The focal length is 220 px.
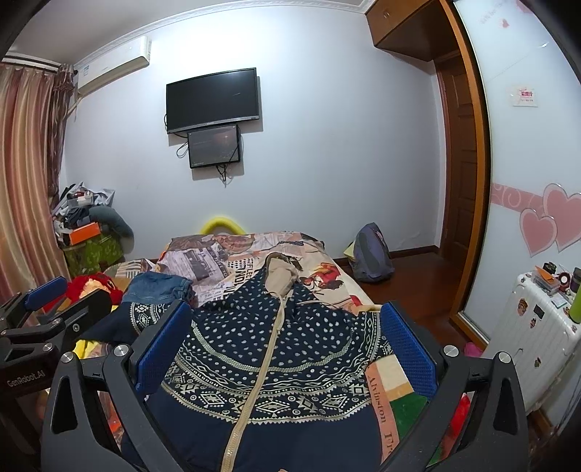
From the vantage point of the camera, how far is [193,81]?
1214 millimetres

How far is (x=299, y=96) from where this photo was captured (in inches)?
54.86

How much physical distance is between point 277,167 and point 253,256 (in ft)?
2.86

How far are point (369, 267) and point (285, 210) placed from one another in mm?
743

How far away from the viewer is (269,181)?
1.59 m

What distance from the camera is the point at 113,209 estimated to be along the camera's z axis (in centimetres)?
139.8

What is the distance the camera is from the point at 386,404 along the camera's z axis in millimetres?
252

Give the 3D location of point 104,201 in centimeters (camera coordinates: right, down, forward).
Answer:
(-146.2, -31.1, 138.3)

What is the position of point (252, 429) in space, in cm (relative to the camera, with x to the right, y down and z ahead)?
(-4.1, 24.3, 21.1)

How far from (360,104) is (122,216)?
2.13 metres

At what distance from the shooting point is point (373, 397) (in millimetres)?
276

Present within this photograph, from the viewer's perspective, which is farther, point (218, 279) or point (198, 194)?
point (198, 194)

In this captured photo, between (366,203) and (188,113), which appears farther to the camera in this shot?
(366,203)

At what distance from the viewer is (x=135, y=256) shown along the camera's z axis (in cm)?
168.2

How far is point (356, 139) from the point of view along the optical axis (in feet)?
5.02

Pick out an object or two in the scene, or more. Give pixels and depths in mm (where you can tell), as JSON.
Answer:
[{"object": "white suitcase", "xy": [537, 334]}, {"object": "backpack", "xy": [370, 258], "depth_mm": 1552}]

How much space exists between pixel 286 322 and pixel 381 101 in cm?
177.0

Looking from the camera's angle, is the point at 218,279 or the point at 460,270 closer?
the point at 218,279
